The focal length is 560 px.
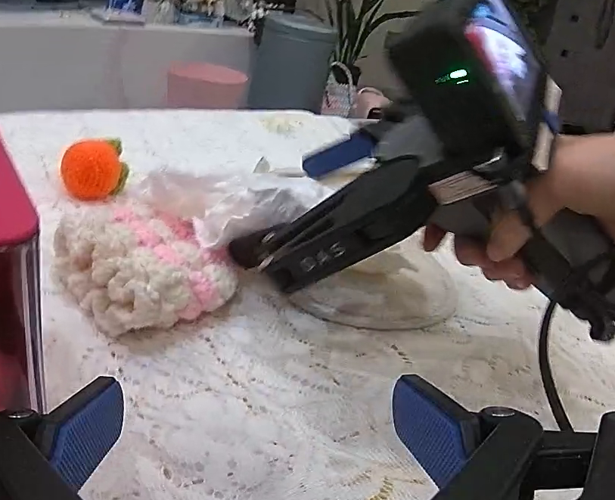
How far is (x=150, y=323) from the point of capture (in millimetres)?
251

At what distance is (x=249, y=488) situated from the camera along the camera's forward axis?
0.20 meters

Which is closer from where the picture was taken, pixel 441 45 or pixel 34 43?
pixel 441 45

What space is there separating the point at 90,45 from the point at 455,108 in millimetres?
1522

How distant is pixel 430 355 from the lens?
11.66 inches

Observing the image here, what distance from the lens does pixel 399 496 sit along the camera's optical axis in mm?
213

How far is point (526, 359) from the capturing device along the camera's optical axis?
313 mm

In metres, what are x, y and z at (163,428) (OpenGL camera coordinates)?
(-0.057, -0.071, -0.214)

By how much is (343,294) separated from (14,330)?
0.680 feet

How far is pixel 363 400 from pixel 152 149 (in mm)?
291

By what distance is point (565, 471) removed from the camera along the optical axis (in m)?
0.09

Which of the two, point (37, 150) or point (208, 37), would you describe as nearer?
point (37, 150)

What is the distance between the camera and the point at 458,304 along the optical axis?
0.35 metres

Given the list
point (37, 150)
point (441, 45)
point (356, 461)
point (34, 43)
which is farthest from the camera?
point (34, 43)

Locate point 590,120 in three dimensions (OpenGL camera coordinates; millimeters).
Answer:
(1762, 792, -3148)

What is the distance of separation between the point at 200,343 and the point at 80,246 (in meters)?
0.07

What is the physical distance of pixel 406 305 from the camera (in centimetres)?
32.2

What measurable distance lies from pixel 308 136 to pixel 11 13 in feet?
4.36

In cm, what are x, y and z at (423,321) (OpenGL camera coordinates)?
(6.6, -4.0, -31.6)

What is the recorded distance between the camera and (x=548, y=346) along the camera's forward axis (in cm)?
32.8

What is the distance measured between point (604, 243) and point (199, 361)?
0.20 metres

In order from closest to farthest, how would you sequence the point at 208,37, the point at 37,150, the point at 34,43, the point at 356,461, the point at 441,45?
the point at 441,45 < the point at 356,461 < the point at 37,150 < the point at 34,43 < the point at 208,37

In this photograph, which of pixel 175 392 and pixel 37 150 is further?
pixel 37 150
